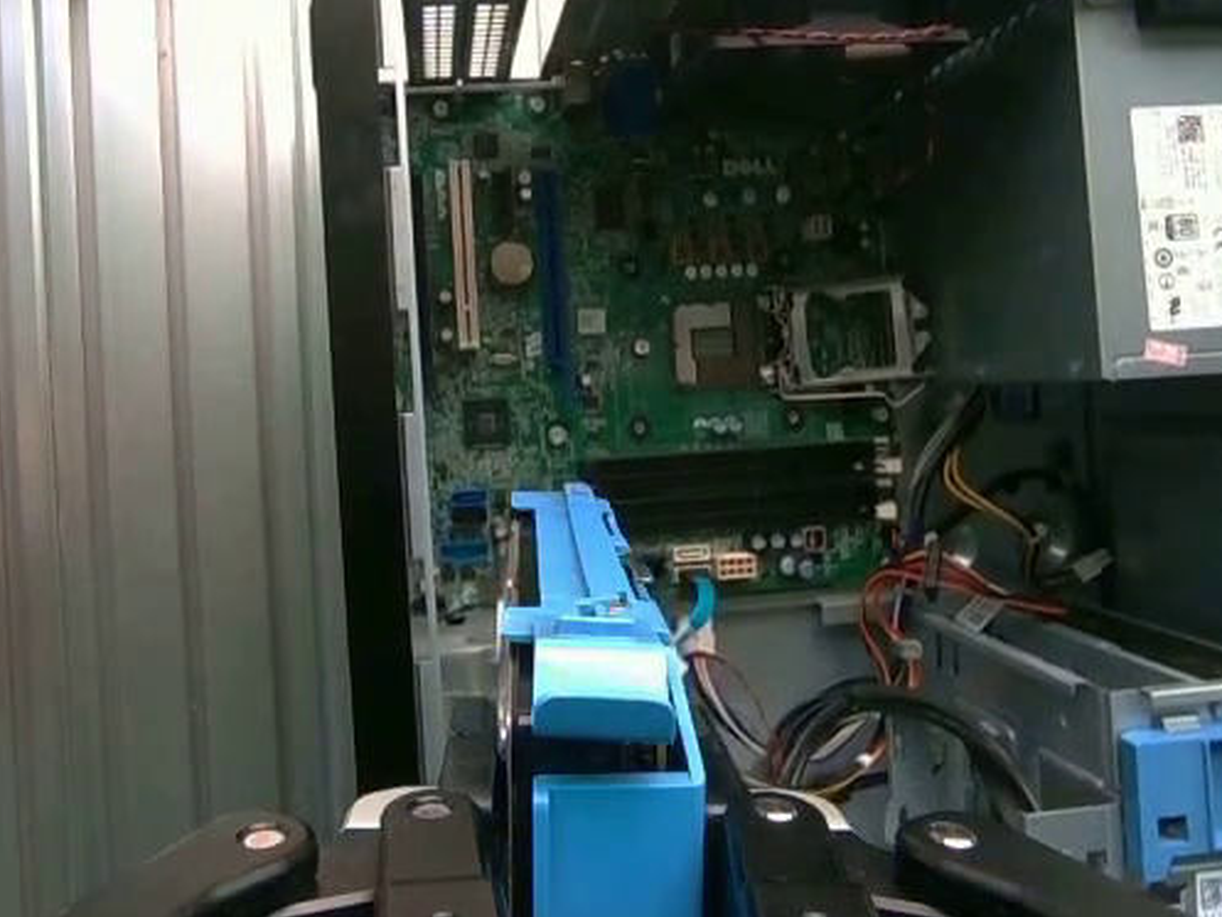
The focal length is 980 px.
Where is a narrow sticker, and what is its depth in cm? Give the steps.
Location: (1188, 148)
Endpoints: (1186, 107), (1206, 327)
Apparent size = √((1206 - 1186)² + (327 - 107)²) = 221 px
Real size ≈ 7.8 cm
Distance = focal length × real size / apparent size = 980 × 7.8 / 221 = 34.6 cm
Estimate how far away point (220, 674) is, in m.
0.458
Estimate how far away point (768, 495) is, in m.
0.461
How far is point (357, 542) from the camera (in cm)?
29.2
